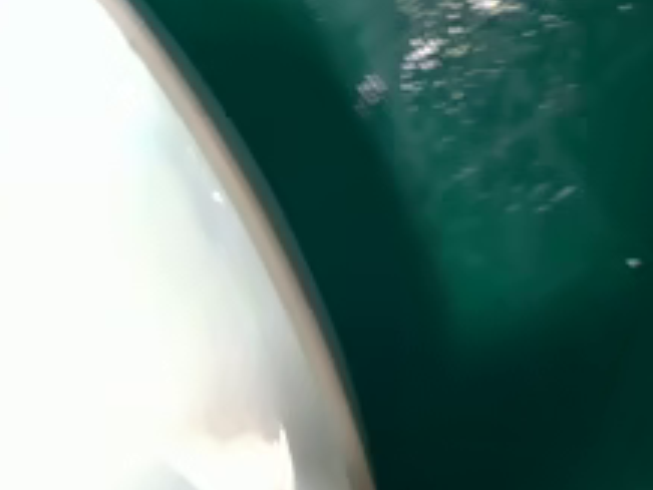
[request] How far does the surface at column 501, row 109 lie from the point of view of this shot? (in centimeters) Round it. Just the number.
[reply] 8
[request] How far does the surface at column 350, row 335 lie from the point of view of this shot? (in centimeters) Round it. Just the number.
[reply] 9
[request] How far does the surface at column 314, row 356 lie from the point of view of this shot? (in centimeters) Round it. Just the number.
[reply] 10
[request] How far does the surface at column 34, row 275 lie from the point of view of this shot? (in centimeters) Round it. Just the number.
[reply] 10
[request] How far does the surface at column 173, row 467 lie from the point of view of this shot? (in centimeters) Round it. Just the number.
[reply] 10
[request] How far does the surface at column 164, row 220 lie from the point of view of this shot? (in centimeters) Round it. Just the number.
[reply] 10
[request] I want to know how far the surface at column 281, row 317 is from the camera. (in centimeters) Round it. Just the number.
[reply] 10
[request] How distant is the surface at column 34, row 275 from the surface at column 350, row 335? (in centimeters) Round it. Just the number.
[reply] 3
